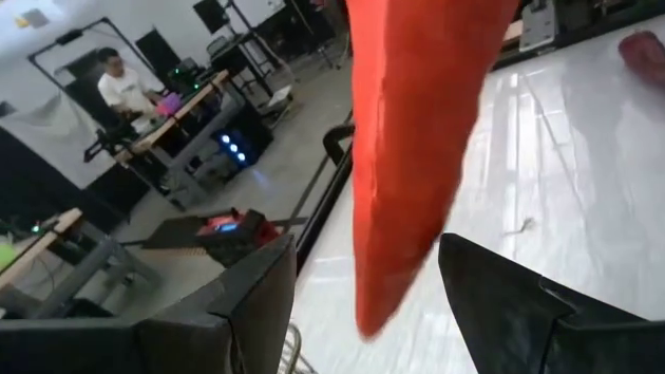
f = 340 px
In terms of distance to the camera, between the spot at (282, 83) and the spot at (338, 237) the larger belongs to the spot at (282, 83).
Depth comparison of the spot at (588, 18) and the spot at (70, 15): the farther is the spot at (70, 15).
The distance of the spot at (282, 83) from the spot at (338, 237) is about 475 centimeters.
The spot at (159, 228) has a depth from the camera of 364 centimeters.
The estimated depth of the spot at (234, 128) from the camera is 341 centimeters.
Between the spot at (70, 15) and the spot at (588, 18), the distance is 456 centimeters.
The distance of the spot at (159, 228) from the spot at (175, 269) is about 113 centimeters.
